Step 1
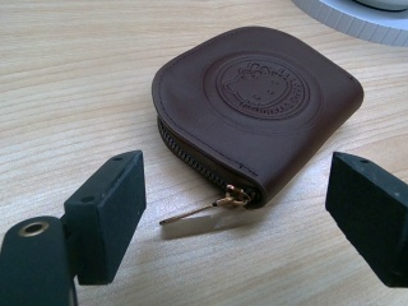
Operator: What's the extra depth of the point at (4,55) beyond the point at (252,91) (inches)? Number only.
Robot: 1.3
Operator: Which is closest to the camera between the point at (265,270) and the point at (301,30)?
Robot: point at (265,270)
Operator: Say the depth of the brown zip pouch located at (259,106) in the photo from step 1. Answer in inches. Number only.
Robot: 5.3
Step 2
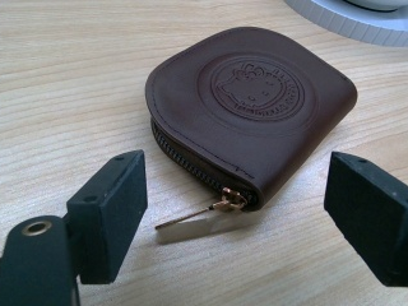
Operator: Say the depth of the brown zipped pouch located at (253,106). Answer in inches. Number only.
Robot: 5.3
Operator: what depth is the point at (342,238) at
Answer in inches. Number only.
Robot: 5.0
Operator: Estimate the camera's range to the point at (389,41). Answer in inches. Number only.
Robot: 9.4
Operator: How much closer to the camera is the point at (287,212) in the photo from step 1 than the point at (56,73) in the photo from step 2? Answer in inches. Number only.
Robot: 1.4
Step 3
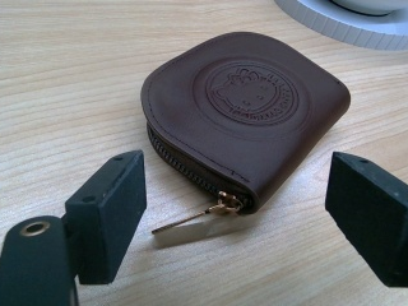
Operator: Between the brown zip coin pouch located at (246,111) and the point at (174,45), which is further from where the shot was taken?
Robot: point at (174,45)
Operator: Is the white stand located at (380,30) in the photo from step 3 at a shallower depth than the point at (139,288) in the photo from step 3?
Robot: No
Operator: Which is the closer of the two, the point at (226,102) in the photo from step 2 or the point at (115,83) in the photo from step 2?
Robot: point at (226,102) in the photo from step 2
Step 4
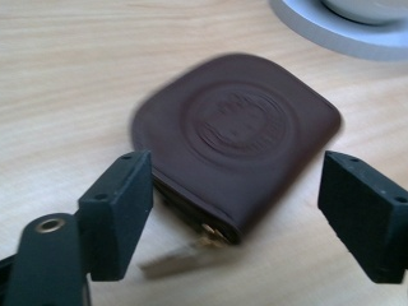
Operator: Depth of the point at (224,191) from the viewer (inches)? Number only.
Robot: 4.8
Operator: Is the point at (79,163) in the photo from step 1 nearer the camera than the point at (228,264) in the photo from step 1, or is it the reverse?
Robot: point at (228,264) in the photo from step 1
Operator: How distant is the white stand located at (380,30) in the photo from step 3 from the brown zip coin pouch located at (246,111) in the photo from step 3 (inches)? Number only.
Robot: 7.6
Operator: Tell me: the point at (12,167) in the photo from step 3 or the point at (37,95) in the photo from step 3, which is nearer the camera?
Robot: point at (12,167) in the photo from step 3
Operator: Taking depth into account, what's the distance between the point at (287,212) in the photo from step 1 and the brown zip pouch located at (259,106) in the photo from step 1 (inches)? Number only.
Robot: 2.1
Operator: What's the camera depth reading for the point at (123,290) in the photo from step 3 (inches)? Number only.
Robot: 4.2
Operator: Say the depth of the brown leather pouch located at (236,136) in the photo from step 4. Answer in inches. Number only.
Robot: 5.5
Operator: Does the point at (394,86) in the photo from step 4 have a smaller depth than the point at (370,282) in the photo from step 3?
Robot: No
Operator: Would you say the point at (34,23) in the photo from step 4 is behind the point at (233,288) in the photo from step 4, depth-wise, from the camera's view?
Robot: Yes
